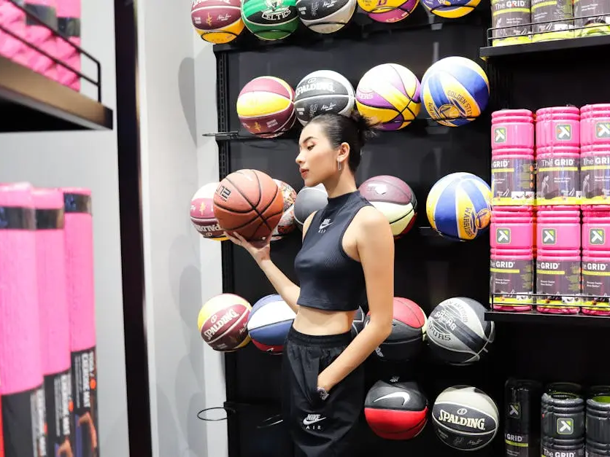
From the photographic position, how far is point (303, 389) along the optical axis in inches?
86.2

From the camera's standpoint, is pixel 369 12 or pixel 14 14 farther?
pixel 369 12

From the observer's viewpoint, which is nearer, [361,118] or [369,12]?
[361,118]

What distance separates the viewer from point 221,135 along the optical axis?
343 centimetres

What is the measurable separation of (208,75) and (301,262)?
5.90 feet

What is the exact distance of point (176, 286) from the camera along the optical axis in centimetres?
337

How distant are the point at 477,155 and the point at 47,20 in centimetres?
270

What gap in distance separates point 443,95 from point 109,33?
1.52 m

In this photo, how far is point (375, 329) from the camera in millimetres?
2126

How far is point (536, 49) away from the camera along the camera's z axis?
8.23 feet

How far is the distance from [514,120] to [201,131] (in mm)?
1879

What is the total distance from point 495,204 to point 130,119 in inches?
79.8

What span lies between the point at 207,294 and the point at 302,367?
1.60 m

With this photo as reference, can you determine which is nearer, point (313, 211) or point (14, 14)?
point (14, 14)

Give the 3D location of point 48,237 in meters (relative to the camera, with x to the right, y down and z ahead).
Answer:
(-0.26, 0.01, 0.63)

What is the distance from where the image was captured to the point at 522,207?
250 cm

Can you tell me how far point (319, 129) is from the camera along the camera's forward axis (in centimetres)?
227

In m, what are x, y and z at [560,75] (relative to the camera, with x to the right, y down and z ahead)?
(1.25, -0.75, 2.98)

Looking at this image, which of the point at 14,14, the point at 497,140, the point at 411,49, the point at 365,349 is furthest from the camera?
the point at 411,49

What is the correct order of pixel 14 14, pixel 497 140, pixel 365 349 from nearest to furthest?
1. pixel 14 14
2. pixel 365 349
3. pixel 497 140

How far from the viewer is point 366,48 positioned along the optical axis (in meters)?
3.31

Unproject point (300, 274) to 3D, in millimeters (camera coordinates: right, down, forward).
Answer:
(-18, 172, 2293)

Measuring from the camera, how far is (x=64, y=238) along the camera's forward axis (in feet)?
2.21
